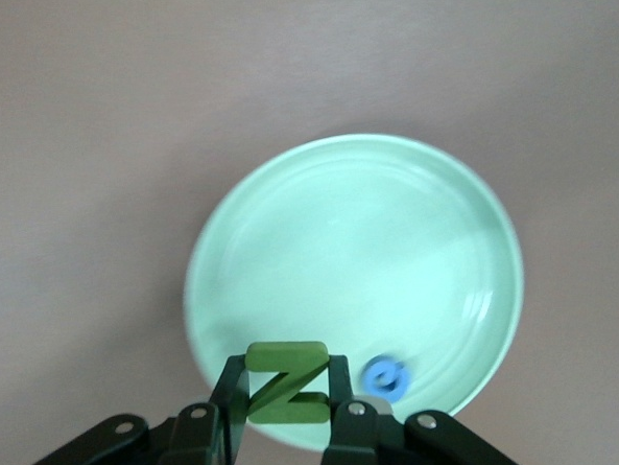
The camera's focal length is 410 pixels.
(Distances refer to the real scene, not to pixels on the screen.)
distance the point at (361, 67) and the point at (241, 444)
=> 259 millimeters
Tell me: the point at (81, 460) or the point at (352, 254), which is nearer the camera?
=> the point at (81, 460)
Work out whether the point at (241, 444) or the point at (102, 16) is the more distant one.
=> the point at (241, 444)
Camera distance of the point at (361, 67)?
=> 231 millimeters
